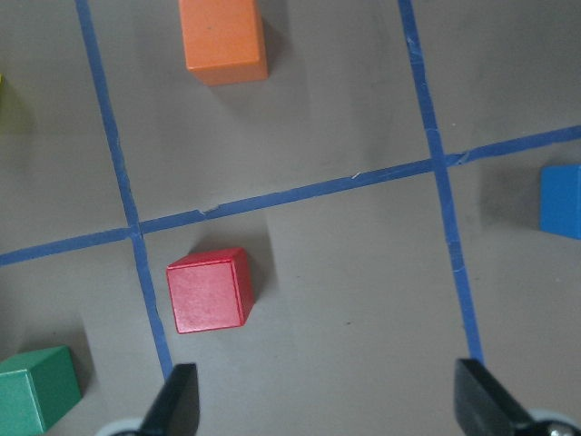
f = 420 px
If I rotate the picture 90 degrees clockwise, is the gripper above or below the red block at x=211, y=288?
below

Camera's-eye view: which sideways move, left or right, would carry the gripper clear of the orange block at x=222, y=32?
right

